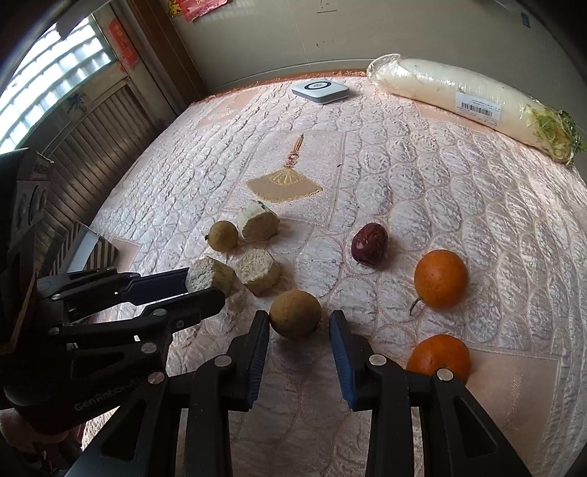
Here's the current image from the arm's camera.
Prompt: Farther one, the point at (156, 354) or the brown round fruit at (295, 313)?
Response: the brown round fruit at (295, 313)

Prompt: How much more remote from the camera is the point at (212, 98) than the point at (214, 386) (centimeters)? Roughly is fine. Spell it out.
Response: thirty-eight centimetres

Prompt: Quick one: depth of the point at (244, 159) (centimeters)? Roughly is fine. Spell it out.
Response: twenty-three centimetres

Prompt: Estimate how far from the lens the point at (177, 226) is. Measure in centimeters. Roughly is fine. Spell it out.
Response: twenty-one centimetres

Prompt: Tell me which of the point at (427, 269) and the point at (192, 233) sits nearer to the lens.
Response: the point at (427, 269)

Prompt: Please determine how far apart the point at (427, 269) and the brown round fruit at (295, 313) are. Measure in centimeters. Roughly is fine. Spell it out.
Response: seven centimetres

